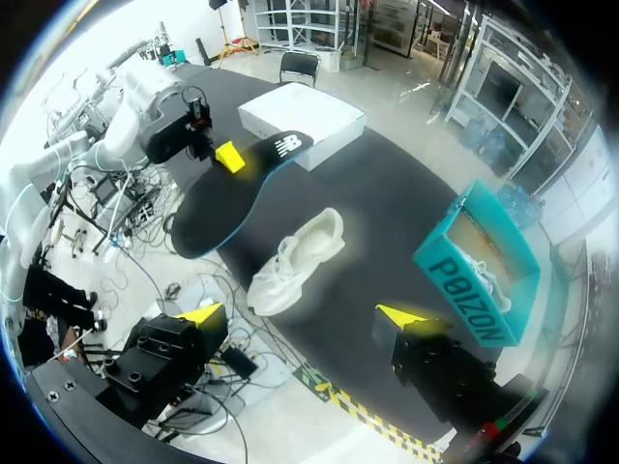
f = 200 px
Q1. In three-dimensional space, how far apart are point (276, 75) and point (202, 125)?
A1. Around 3220 millimeters, point to point.

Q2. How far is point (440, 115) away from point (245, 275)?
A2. I'd say 3098 millimeters.

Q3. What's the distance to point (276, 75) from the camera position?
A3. I'd estimate 2459 millimeters.

